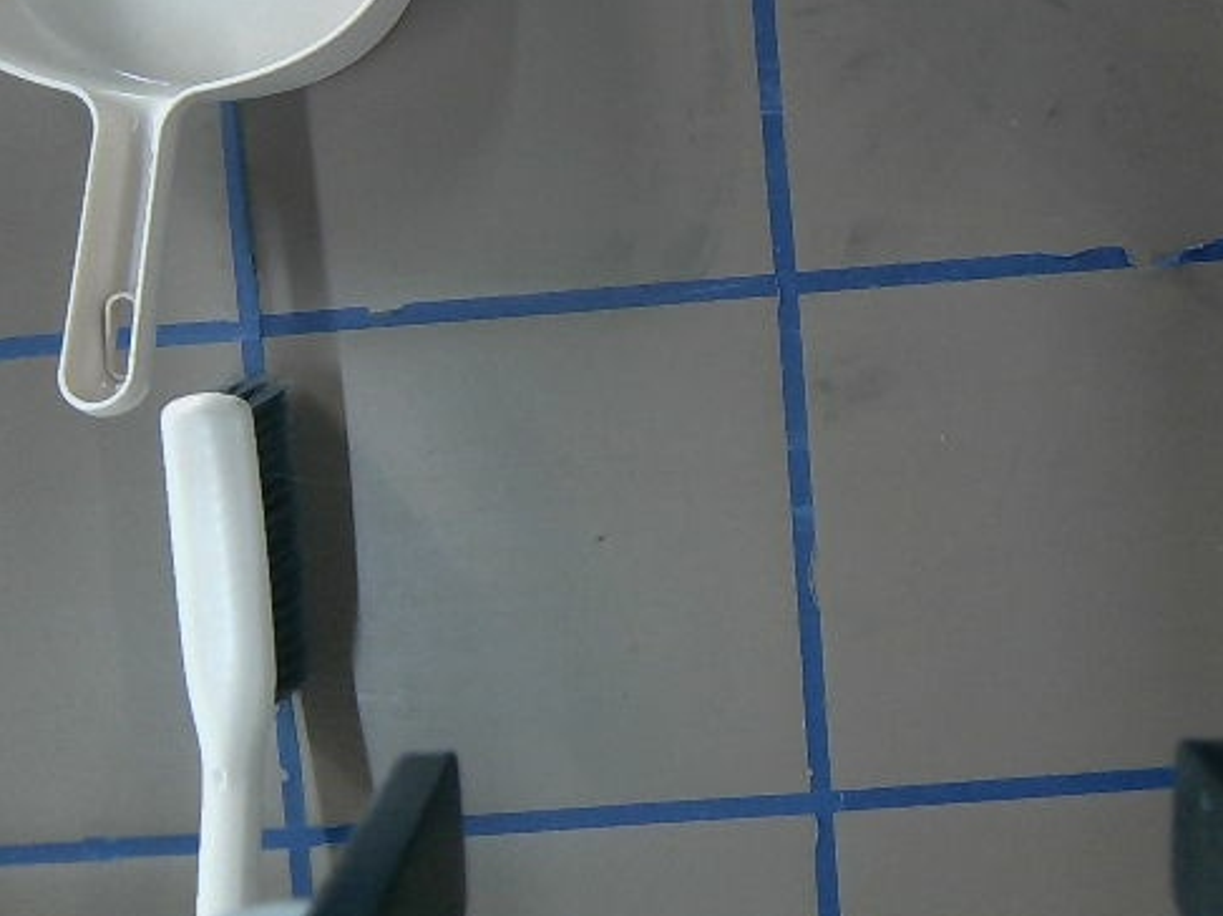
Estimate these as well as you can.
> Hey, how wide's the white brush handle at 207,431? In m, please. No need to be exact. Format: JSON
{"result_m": 0.03}
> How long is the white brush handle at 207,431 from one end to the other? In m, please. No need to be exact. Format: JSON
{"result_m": 0.21}
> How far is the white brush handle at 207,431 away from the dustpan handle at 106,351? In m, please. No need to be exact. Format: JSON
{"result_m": 0.05}
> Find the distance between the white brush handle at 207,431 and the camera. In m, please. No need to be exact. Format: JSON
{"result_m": 0.48}
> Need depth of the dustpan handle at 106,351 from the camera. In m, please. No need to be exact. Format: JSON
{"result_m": 0.47}
